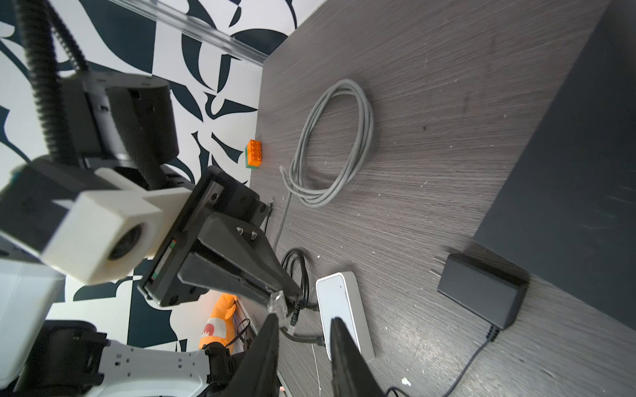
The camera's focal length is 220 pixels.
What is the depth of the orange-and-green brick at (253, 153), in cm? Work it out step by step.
Actual size ≈ 7.8 cm
Edges: (253, 140), (253, 168)
Size in pixels = 168 − 140 = 28 px
Depth = focal length × actual size ÷ size in pixels = 220 × 7.8 ÷ 28 = 61.3 cm
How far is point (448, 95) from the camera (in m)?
0.23
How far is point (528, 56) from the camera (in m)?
0.18
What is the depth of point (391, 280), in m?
0.27
